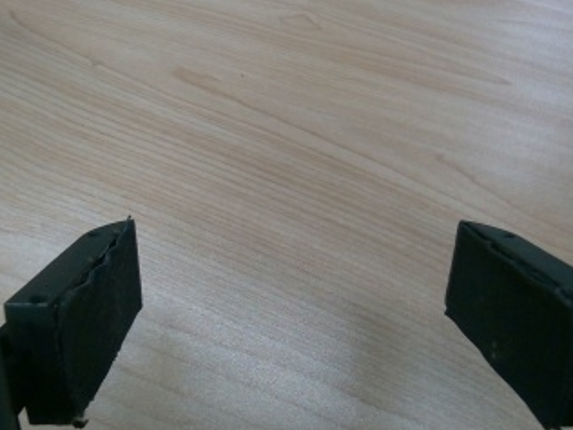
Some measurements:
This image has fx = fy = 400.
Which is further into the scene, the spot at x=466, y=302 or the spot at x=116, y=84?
The spot at x=116, y=84 is further away.

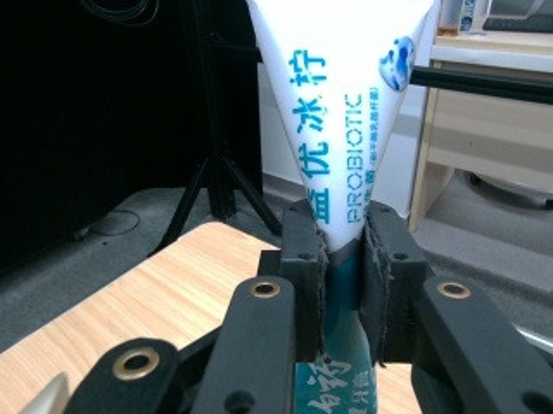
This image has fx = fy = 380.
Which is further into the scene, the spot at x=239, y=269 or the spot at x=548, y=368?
The spot at x=239, y=269 is further away.

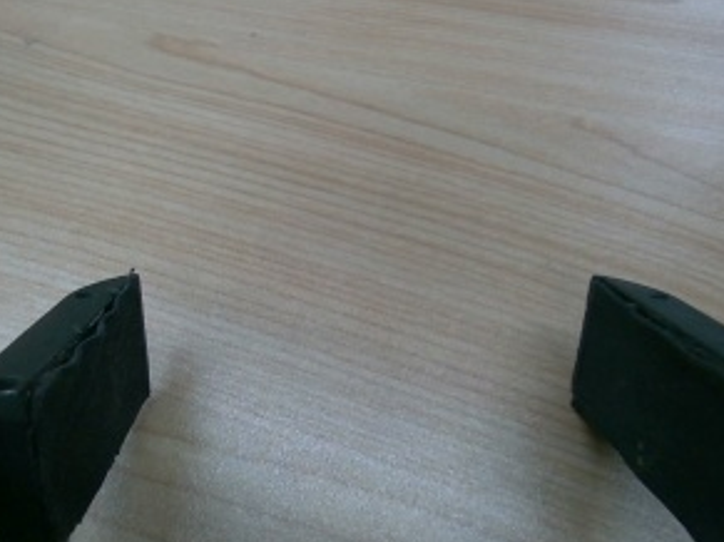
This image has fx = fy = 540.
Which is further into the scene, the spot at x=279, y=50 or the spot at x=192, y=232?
The spot at x=279, y=50 is further away.

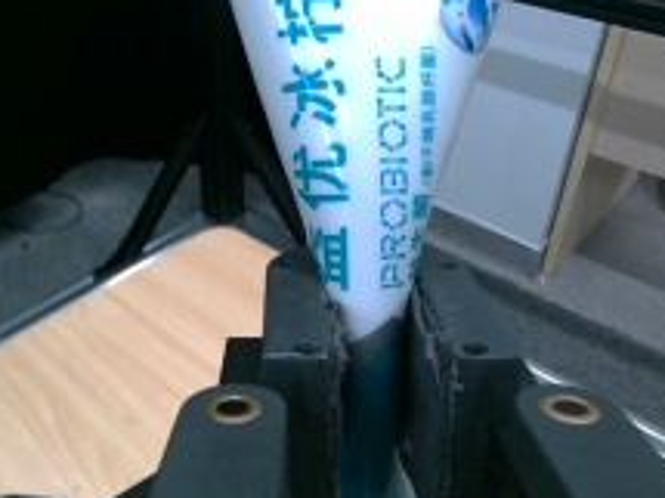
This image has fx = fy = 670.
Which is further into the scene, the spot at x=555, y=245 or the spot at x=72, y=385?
The spot at x=555, y=245 is further away.

